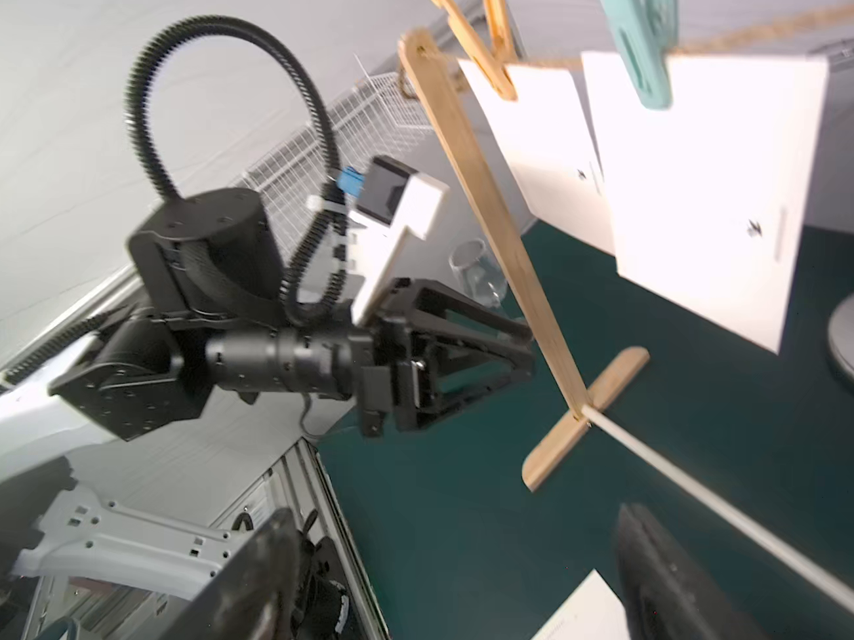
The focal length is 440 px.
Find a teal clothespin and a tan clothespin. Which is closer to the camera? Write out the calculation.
Teal clothespin: at (640, 18), depth ≈ 16.3 cm
Tan clothespin: at (491, 61), depth ≈ 26.2 cm
Compare the depths: 16.3 < 26.2
Closer to the camera: teal clothespin
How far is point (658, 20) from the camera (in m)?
0.168
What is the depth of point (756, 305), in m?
0.218
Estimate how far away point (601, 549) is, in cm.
46.7
